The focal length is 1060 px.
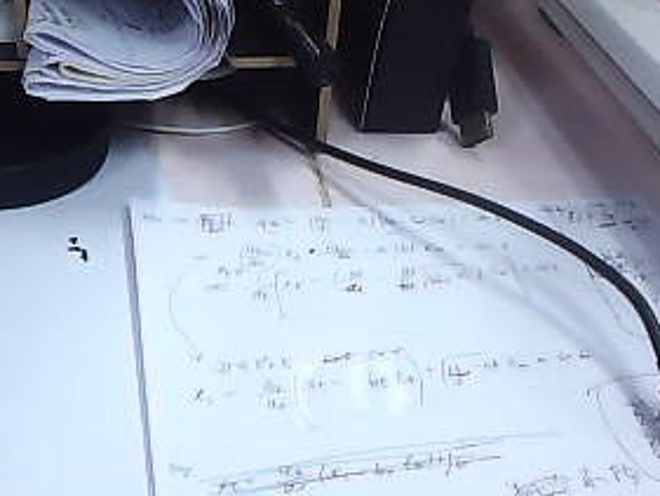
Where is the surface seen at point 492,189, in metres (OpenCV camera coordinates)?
(0.067, -0.025, 0.456)

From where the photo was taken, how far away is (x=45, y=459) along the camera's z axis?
302 mm

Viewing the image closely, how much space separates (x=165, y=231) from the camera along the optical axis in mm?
404

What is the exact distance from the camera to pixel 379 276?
0.40 m

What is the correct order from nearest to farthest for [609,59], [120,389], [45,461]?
[45,461] < [120,389] < [609,59]

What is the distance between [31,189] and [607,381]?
8.61 inches

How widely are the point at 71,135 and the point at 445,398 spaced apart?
0.18 metres

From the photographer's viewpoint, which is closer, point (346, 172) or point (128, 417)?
point (128, 417)

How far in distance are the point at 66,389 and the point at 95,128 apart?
13.8 centimetres

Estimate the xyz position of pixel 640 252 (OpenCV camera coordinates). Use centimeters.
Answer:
(11.6, 0.1, 42.6)

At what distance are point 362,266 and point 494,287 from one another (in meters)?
0.05

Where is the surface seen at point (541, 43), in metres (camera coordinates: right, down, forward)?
(0.113, -0.111, 0.592)

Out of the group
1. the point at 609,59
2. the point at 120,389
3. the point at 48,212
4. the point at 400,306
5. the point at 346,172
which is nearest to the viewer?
the point at 120,389

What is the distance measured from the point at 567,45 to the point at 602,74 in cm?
8.0

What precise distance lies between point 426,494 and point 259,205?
6.12 inches

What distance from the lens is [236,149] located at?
18.27 inches

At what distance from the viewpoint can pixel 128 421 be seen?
32.0cm

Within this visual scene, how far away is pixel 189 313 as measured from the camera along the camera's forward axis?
364 millimetres

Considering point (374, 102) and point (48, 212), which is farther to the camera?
point (374, 102)

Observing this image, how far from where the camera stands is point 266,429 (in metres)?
0.32

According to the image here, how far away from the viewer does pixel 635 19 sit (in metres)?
0.47

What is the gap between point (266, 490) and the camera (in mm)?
303

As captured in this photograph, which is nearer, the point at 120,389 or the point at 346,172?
the point at 120,389
